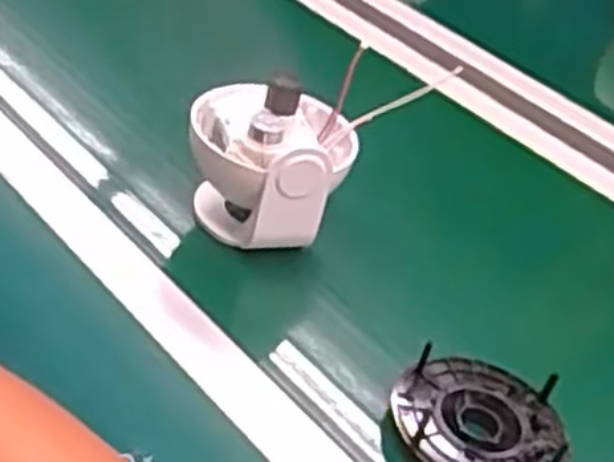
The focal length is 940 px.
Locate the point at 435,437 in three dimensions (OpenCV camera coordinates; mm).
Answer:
(73, 118, 542)

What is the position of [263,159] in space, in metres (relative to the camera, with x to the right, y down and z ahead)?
(-0.029, -0.047, 0.620)

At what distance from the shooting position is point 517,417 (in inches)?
22.46

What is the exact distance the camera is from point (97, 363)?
1.817 ft

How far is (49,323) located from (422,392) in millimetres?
234

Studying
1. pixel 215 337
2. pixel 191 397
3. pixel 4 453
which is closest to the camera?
pixel 4 453

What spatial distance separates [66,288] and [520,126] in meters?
0.473

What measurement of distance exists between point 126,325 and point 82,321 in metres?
0.028

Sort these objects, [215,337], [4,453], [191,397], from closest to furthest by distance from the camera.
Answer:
[4,453], [191,397], [215,337]

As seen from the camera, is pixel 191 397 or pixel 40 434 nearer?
pixel 40 434

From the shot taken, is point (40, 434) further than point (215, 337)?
No

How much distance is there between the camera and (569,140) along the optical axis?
2.933ft

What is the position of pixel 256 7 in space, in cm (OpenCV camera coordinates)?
(-5.7, -24.7, 104.6)

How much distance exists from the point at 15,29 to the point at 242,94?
0.490 meters

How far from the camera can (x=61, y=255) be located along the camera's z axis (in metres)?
0.614

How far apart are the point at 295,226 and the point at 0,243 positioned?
200mm

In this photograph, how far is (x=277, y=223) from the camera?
642 mm

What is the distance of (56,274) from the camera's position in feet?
1.965

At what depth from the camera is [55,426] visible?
1.059ft

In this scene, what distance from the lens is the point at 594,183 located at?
2.770 ft

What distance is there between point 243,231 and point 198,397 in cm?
15.2

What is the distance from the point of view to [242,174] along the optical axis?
0.628 meters

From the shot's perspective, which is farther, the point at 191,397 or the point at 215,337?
the point at 215,337
